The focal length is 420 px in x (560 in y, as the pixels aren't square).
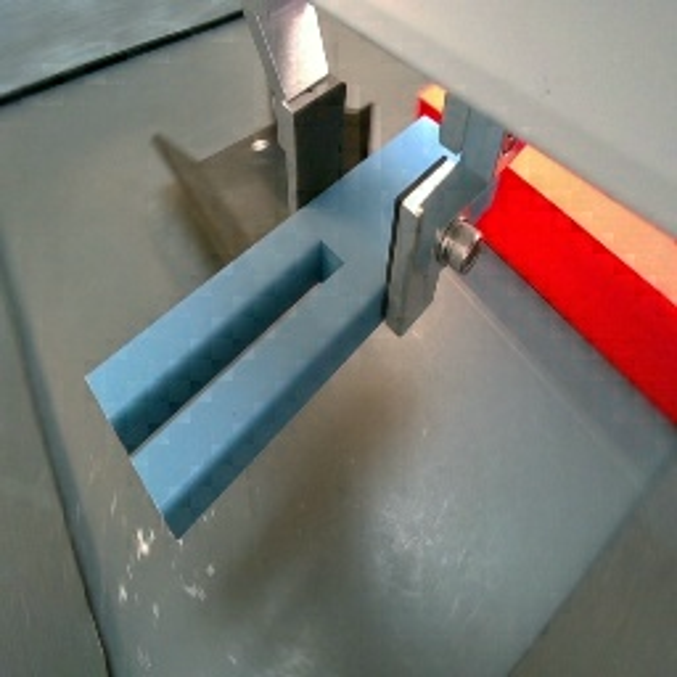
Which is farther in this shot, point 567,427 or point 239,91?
point 239,91

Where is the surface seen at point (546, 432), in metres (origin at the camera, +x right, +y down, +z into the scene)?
(0.123, 0.039, 0.234)

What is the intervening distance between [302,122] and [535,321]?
200 mm

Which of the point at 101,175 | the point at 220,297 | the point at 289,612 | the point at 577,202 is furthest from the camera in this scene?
the point at 101,175

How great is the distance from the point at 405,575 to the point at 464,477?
0.051 metres

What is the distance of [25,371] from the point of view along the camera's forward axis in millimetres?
238

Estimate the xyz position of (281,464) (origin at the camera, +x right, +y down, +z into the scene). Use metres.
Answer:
(-0.026, 0.050, 0.225)

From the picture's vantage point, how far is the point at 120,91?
0.393m

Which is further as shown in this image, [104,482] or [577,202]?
[577,202]

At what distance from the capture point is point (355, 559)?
0.202 m

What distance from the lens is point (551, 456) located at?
228 mm

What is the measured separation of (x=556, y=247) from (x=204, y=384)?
0.744ft

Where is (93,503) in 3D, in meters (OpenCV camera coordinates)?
(-0.123, 0.063, 0.213)

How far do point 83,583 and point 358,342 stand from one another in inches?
6.45

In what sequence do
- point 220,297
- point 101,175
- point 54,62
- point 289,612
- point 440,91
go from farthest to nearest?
point 54,62, point 101,175, point 440,91, point 289,612, point 220,297

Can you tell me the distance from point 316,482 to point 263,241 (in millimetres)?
111

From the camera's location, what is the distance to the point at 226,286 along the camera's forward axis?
0.136 m

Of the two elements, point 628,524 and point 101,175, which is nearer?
point 628,524

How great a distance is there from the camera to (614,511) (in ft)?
0.701

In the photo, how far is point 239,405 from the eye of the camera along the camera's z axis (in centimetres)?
11.6

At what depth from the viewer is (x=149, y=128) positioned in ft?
1.198

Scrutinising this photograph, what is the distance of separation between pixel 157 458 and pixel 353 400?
0.148 metres

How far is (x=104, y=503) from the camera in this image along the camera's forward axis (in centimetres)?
21.3
